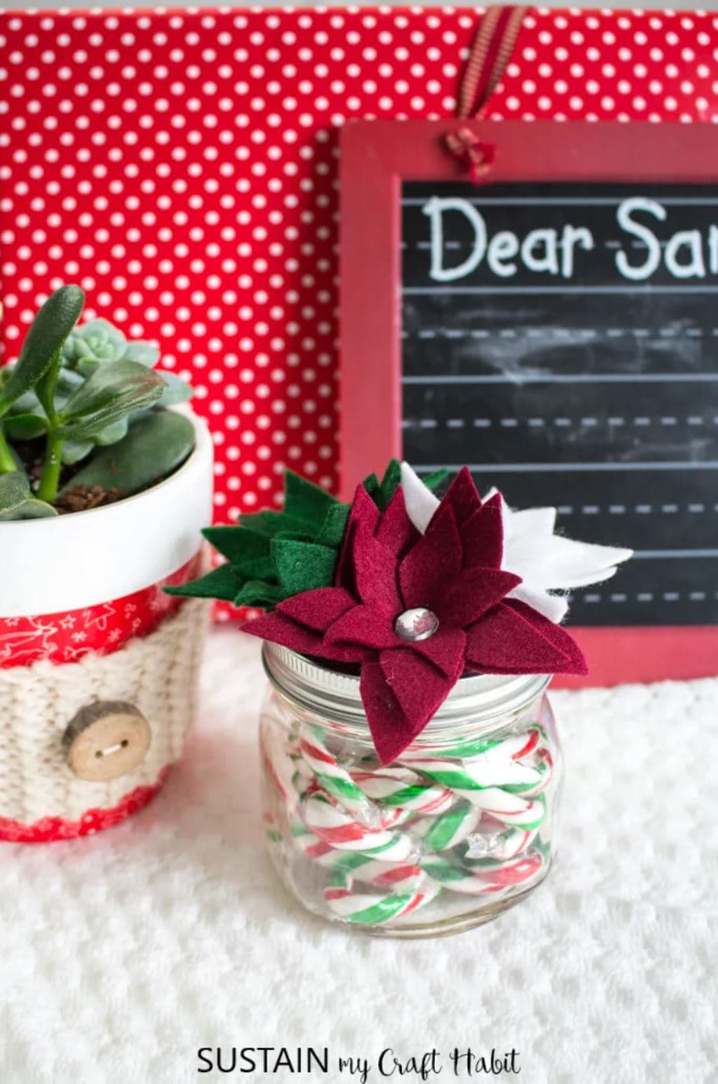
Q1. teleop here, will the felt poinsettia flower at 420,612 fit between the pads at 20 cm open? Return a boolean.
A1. true

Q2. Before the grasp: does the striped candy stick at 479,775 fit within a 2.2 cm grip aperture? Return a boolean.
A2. true

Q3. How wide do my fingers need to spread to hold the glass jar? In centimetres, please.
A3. around 8.0 cm

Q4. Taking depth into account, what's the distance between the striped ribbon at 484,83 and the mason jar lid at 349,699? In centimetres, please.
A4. around 27.6 cm

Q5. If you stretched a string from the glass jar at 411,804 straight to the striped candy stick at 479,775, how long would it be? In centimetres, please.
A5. around 2.1 cm

